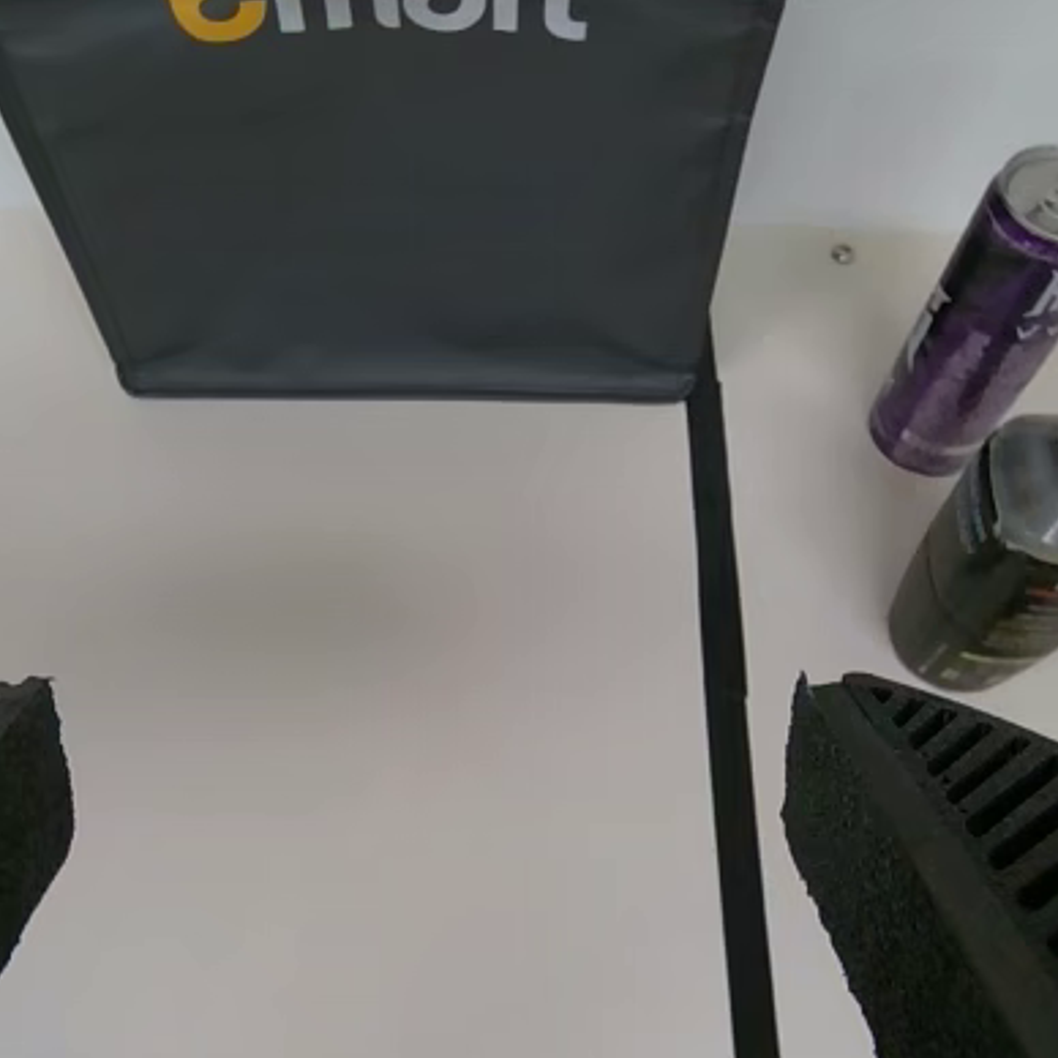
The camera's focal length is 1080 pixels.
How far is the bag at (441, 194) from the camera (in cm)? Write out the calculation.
Actual span ≈ 28.9 cm
Edges: (39, 194), (732, 194)
Span in pixels = 732 - 39 = 693 px
Depth = focal length · actual span / span in pixels = 1080 · 28.9 / 693 = 45.0 cm
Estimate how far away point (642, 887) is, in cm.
44.2
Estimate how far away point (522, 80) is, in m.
0.408
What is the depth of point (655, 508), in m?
0.523
